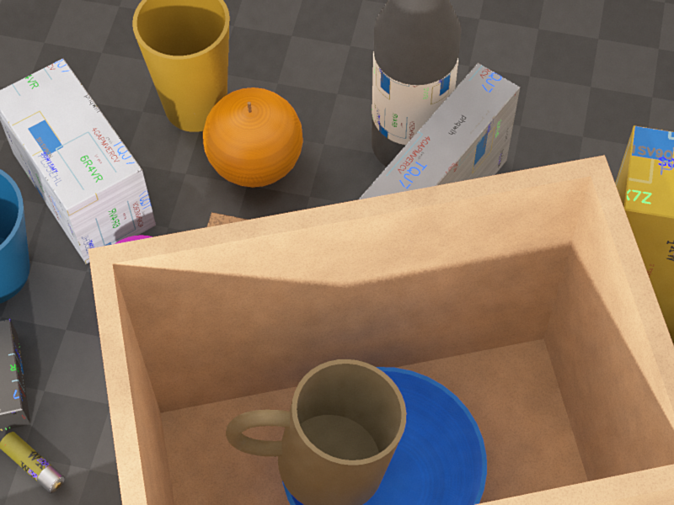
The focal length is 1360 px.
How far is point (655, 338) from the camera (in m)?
0.73
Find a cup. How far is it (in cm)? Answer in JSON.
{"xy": [190, 74], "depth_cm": 98.2}
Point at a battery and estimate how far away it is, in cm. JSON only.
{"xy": [32, 462], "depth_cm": 91.3}
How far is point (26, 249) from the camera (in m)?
0.97
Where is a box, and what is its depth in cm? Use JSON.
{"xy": [75, 159], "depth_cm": 95.4}
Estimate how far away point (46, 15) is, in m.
1.12
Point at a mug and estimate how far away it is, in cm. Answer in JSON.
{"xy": [336, 425], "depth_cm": 88.9}
